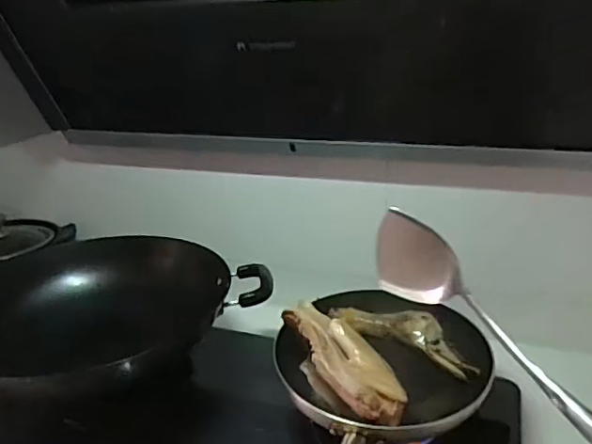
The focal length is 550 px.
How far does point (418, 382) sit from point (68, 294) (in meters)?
0.54

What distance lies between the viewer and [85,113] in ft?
3.15

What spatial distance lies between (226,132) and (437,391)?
0.58 metres

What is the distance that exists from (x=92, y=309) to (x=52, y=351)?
84mm

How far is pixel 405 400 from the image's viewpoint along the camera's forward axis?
624mm

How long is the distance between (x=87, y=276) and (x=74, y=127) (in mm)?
283

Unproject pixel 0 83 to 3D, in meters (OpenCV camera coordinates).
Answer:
(-0.559, -0.262, 1.048)

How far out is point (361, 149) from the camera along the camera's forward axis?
91.0 centimetres

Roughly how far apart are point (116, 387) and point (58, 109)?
1.561 ft

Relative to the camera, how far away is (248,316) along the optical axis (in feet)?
3.17

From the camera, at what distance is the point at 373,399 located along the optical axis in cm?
61.1

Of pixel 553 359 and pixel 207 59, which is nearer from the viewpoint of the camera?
pixel 553 359

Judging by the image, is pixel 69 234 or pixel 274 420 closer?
pixel 274 420

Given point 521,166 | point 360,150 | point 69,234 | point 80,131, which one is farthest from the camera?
point 69,234

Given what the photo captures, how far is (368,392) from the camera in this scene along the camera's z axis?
24.19 inches

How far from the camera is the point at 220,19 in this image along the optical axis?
3.037 feet

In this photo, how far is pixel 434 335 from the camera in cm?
75.7

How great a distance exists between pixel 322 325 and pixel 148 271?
0.36 meters

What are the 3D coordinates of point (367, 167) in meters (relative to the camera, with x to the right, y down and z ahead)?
(0.118, -0.089, 0.912)

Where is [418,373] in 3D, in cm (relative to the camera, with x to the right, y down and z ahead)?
(16.2, 20.0, 73.0)

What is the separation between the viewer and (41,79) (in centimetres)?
91.1

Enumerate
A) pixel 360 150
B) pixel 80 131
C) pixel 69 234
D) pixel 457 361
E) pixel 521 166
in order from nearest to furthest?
pixel 457 361 < pixel 521 166 < pixel 360 150 < pixel 80 131 < pixel 69 234
